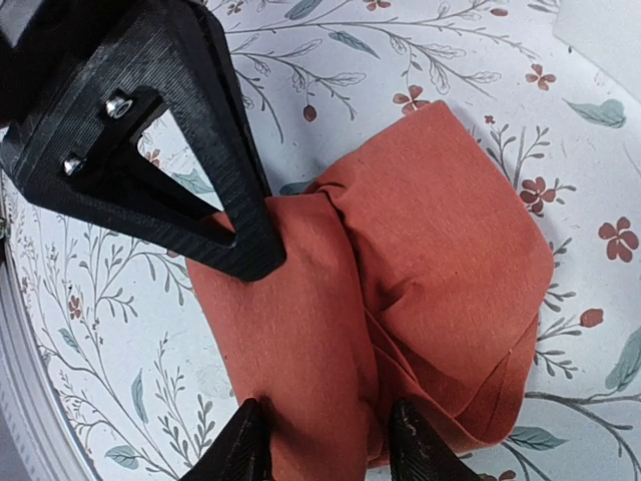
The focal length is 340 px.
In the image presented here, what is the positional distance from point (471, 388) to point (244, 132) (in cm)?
10.3

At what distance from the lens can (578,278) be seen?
0.09 metres

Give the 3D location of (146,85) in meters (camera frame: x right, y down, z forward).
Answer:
(-0.038, -0.033, 0.062)

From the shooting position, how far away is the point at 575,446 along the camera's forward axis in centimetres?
7.9

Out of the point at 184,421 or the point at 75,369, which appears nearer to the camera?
the point at 184,421

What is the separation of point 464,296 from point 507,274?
14 mm

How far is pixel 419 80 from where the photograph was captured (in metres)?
0.12

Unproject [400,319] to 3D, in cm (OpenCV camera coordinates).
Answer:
(2.4, 2.4, 9.9)

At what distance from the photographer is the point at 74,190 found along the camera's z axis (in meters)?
0.07

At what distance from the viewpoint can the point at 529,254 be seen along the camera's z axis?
0.09 meters

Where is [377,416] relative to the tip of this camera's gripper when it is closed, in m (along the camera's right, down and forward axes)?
(0.016, 0.003, 0.001)

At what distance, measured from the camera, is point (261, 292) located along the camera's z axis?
98 millimetres

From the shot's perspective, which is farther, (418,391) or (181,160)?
(181,160)

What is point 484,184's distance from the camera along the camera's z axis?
0.09m

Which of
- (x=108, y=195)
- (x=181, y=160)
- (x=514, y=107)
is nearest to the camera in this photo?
(x=108, y=195)

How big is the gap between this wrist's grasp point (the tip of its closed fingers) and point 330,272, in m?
0.04

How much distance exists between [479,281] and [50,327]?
25.3 cm

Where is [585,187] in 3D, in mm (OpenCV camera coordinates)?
(92, -18, 94)

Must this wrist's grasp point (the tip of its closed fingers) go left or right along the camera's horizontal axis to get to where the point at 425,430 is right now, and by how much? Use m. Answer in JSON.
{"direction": "right", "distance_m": 0.023}

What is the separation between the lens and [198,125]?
0.236 ft

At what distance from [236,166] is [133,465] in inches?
6.75

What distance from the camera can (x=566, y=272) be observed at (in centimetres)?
9.3

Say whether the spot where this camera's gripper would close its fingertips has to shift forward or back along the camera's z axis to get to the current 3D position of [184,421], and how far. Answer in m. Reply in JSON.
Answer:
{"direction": "forward", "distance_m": 0.037}

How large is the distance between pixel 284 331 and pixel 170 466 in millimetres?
112

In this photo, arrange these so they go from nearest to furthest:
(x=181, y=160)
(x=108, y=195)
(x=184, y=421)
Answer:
(x=108, y=195) → (x=184, y=421) → (x=181, y=160)

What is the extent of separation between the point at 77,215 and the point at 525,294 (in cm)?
12.8
